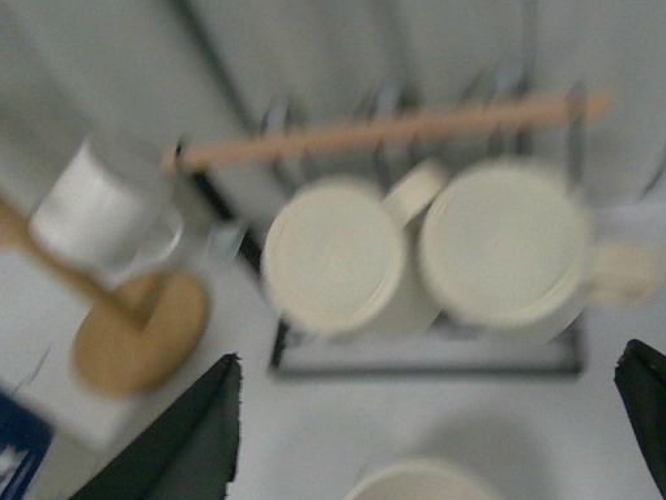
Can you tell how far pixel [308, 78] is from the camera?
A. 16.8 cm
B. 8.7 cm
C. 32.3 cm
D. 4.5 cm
C.

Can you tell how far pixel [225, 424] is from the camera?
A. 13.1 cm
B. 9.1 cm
B.

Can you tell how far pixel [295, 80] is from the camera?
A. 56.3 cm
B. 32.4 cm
B.

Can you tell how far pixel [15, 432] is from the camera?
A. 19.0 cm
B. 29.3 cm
B.

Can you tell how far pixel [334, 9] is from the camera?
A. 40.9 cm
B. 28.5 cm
B.

